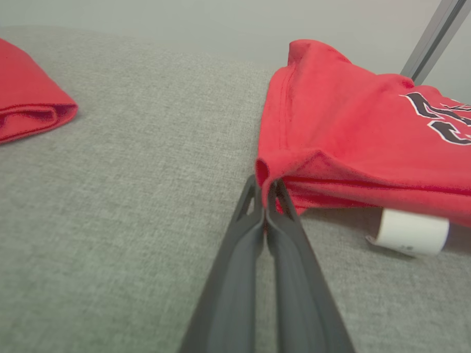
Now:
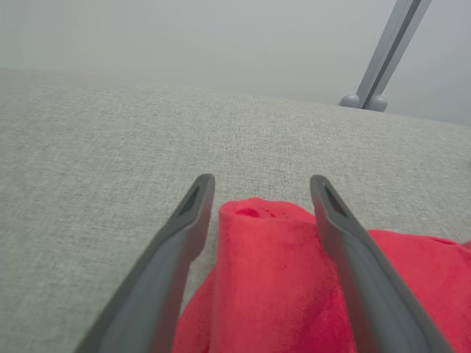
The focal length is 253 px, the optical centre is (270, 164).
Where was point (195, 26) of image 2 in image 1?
[243, 13]
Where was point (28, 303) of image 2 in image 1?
[162, 189]
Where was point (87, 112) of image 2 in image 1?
[173, 66]
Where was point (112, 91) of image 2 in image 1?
[189, 54]
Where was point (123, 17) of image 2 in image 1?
[177, 0]
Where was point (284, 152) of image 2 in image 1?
hidden
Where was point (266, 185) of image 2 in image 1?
hidden
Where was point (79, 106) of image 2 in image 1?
[165, 61]
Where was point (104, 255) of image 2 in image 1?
[215, 164]
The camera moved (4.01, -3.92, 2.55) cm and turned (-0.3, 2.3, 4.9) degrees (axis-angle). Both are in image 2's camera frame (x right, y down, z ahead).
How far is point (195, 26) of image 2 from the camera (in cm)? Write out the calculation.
Same point in image 1: (243, 13)
Lens distortion: small
Without the rotation = (243, 13) rotated by (0.3, -2.3, -4.9) degrees = (220, 14)
Shift in x = 220 - 195 = 25 px
Pixels from centre = 220 - 270 = -50 px
Depth = (focal length * move right - pixels from centre * move ahead) / shift = (253 * 4.01 - (-50) * 2.55) / 25 = (1014.53 - (-127.5)) / 25 = 1142.03 / 25 = 45.7 cm
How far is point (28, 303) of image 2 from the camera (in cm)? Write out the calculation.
Same point in image 1: (162, 189)
Lens distortion: too large to triangulate
Depth by eye ≈ 9.4 cm
